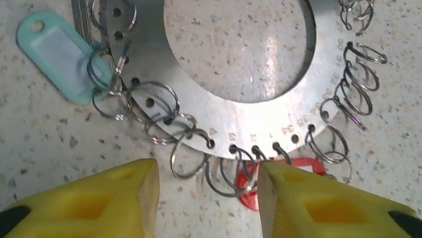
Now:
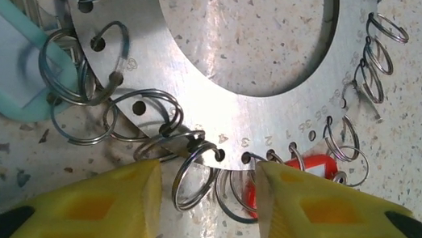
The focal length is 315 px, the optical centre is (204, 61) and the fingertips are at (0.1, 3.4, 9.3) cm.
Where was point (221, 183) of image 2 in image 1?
[213, 168]
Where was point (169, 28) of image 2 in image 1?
[174, 51]
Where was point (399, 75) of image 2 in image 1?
[394, 97]
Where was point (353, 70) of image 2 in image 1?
[334, 88]
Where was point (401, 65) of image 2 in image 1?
[395, 88]
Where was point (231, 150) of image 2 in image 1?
[220, 142]
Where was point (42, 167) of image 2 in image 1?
[85, 137]
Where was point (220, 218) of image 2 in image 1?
[214, 197]
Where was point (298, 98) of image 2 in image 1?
[279, 106]
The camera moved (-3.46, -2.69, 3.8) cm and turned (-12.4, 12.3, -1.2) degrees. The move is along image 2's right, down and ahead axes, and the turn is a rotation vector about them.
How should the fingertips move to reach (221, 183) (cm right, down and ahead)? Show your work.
Match in image 1: (213, 168)
Lens distortion: small
Corrected for the turn = (213, 168) rotated by (12.4, -12.3, 1.2) degrees = (144, 97)
Parallax in y = 97 - 183 = -86 px
Pixels from centre = 97 - 61 = 36 px
Depth = (focal length · move down - pixels from centre · move ahead) / parallax = (315 · (-2.69) - 36 · 3.8) / (-86) = (-847.35 - 136.8) / (-86) = -984.15 / (-86) = 11.4 cm
Right of the camera = (x - centre x) · depth / focal length = (221 - 204) · 11.4 / 315 = 0.6 cm
Down from the camera = (y - centre y) · depth / focal length = (183 - 61) · 11.4 / 315 = 4.4 cm
From the fingertips = (right, down, depth) - fingertips = (0.6, 4.4, 11.4) - (0.1, 3.4, 9.3) = (0.5, 1.0, 2.1) cm
Is that point where the fingertips would close? no
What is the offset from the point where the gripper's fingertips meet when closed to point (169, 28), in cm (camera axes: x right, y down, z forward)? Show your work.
Match in image 1: (174, 51)
Lens distortion: small
Corrected for the turn = (174, 51) rotated by (12.4, -12.3, 1.2) degrees = (102, -23)
Parallax in x = 102 - 169 = -67 px
Pixels from centre = 102 - 204 = -102 px
Depth = (focal length · move right - pixels from centre · move ahead) / parallax = (315 · (-3.46) - (-102) · 3.8) / (-67) = (-1089.9 - (-387.6)) / (-67) = -702.3 / (-67) = 10.5 cm
Right of the camera = (x - centre x) · depth / focal length = (169 - 204) · 10.5 / 315 = -1.2 cm
Down from the camera = (y - centre y) · depth / focal length = (28 - 61) · 10.5 / 315 = -1.1 cm
From the fingertips = (right, down, depth) - fingertips = (-1.2, -1.1, 10.5) - (0.1, 3.4, 9.3) = (-1.3, -4.5, 1.2) cm
Is that point where the fingertips would close? no
